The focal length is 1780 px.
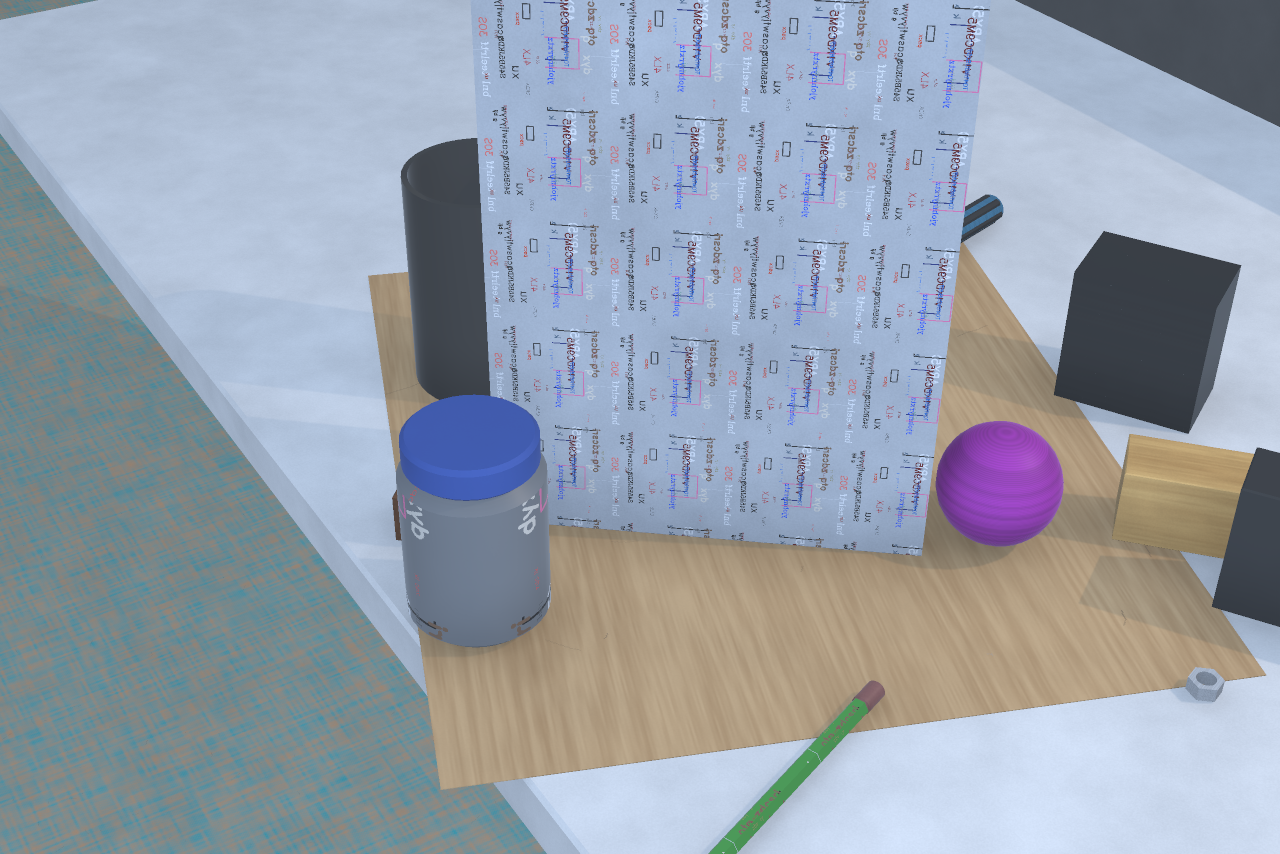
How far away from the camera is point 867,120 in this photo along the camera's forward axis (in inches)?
27.17

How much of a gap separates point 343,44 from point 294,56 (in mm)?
38

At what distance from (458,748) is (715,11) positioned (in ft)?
0.996

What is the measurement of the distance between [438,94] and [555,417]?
0.486 meters

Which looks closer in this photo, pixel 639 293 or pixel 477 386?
pixel 639 293

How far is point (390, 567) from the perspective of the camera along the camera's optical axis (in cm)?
80.1

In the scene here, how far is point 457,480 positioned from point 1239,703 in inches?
13.09

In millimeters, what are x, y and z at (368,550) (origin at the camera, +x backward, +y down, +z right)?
(-811, 56, -123)

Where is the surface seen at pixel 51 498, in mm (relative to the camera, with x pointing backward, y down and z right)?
(-2067, 83, -682)

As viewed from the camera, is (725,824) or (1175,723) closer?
(725,824)

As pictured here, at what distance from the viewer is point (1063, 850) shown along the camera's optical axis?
668 millimetres

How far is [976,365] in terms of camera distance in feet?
3.081

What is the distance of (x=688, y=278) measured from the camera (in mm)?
741

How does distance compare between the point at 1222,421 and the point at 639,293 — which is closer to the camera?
the point at 639,293

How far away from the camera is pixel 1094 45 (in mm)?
1287

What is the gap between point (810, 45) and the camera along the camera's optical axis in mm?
676

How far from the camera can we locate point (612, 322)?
0.758 m
